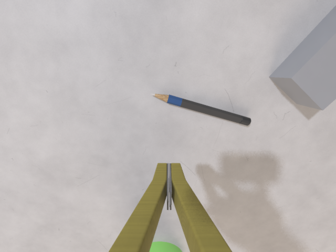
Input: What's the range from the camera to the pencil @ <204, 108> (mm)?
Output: 173 millimetres
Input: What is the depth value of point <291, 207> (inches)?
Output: 10 inches
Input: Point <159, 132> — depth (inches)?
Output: 8 inches
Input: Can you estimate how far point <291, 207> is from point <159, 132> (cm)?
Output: 25 centimetres
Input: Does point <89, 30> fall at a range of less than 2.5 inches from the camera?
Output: no
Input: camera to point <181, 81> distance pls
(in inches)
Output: 7 inches
